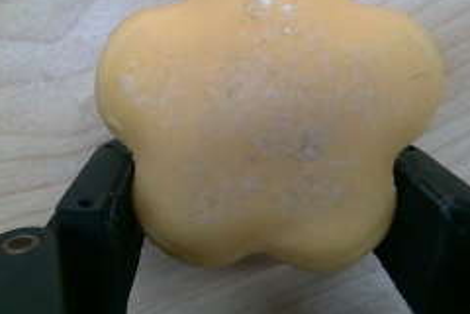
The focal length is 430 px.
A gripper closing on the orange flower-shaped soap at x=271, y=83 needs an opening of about 6.1 centimetres.
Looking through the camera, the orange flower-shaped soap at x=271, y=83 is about 7.3 centimetres away.
